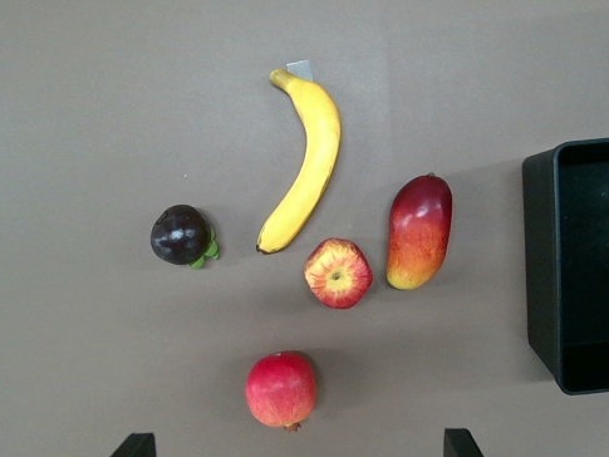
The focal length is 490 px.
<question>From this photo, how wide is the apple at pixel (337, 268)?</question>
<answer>6.7 cm</answer>
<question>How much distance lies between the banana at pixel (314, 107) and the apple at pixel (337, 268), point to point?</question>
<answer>16.3 cm</answer>
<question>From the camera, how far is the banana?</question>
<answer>48.8 cm</answer>
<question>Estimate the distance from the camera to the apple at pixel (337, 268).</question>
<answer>48.5 cm</answer>
